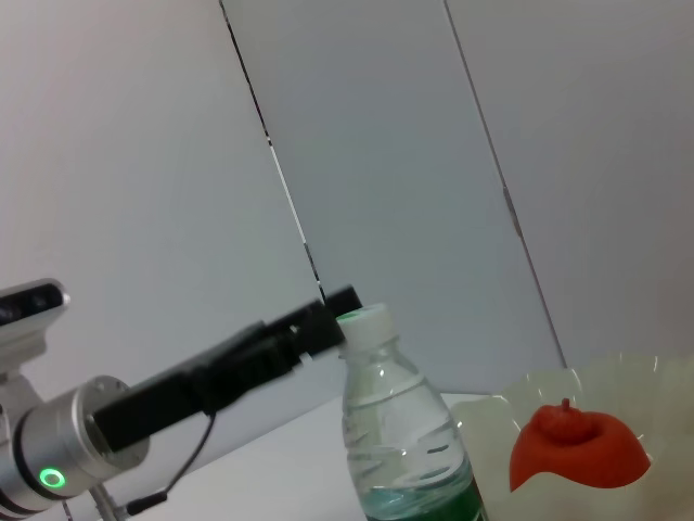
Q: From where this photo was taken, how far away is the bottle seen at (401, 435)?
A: Somewhere near 31.9 centimeters.
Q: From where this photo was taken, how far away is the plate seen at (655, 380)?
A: Somewhere near 49.4 centimeters.
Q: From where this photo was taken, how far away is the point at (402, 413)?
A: Somewhere near 32.1 centimeters.
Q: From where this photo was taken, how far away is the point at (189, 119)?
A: Somewhere near 89.4 centimeters.
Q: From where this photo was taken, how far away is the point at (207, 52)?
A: Somewhere near 92.4 centimeters.
